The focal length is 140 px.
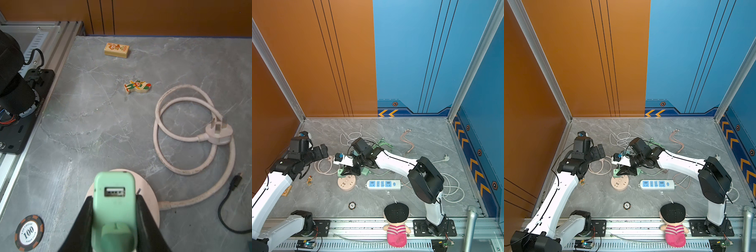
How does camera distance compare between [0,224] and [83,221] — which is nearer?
[83,221]

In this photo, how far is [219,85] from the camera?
317 millimetres

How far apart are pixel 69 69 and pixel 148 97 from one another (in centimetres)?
20.8

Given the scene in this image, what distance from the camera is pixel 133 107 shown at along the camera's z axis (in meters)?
0.292

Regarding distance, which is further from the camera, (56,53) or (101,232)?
(56,53)

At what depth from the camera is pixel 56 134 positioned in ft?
0.871

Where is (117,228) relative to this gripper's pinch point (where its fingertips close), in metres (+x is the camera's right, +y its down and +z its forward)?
(0.004, 0.003, -0.019)

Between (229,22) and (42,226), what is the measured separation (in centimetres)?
60.6

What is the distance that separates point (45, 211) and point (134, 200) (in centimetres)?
19.6

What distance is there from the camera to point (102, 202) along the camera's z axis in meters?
0.083

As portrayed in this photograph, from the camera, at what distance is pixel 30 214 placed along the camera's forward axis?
0.208 meters

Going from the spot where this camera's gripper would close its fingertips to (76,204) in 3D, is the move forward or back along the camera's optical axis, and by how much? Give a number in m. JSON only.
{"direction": "forward", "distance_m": 0.119}

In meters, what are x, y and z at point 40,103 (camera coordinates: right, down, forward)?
(-0.184, -0.046, 0.289)

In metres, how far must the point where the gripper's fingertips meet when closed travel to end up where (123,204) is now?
0.014

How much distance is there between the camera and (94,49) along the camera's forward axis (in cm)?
37.4

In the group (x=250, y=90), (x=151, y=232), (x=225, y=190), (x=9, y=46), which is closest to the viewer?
(x=151, y=232)

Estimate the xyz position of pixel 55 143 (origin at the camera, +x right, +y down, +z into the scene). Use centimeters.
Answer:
(-13.3, 3.0, 25.8)

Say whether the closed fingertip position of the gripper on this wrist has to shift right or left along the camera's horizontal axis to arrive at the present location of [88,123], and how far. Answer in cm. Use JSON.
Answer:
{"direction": "left", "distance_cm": 6.6}

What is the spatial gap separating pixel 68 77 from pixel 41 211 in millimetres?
261

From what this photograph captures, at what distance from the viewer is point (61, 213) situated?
8.23 inches

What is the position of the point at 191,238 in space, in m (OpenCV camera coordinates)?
(0.086, 0.140, 0.201)

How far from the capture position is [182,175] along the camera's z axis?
0.236 meters

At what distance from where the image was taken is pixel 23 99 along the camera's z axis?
0.246m

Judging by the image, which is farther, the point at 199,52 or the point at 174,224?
the point at 199,52

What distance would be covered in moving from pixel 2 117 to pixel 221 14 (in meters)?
0.586

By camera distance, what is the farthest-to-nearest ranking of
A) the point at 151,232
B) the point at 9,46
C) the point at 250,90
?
the point at 250,90 → the point at 9,46 → the point at 151,232

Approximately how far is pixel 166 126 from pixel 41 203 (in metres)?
0.242
